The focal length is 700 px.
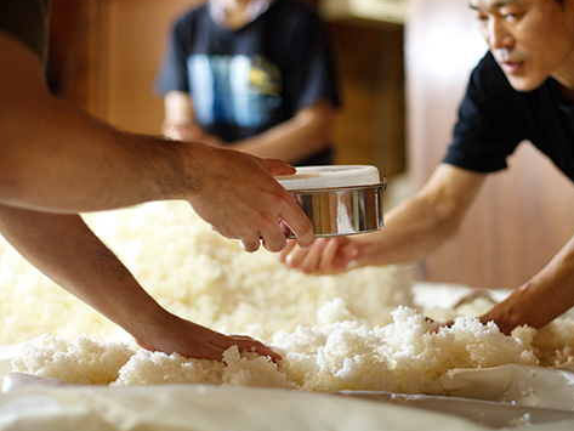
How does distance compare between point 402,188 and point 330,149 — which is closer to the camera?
point 330,149

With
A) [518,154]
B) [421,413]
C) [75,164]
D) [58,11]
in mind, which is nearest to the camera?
[421,413]

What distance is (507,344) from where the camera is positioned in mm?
888

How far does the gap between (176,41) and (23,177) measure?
207cm

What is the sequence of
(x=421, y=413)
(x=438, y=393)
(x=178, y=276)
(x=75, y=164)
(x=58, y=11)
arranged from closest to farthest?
(x=421, y=413), (x=75, y=164), (x=438, y=393), (x=178, y=276), (x=58, y=11)

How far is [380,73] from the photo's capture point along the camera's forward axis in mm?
4654

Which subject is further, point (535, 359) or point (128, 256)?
point (128, 256)

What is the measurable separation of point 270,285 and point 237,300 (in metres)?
0.08

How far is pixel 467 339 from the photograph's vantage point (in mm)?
898

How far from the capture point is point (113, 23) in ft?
12.5

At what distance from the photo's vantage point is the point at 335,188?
90 centimetres

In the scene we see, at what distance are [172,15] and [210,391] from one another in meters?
3.12

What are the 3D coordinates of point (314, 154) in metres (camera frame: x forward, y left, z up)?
(2.40, -0.10, 0.21)

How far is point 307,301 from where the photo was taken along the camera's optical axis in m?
1.33

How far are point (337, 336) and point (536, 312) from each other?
0.34m

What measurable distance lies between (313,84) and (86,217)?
1.17m

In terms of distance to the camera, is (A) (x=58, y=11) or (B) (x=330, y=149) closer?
(B) (x=330, y=149)

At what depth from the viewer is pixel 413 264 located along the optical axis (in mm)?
1491

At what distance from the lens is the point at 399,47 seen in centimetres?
458

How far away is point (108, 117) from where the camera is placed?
3.93 metres

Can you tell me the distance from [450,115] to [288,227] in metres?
1.70

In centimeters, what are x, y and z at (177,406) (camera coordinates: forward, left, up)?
(62, 9, -17)

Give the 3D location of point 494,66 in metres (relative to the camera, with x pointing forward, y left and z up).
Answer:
(1.34, -0.41, 0.29)
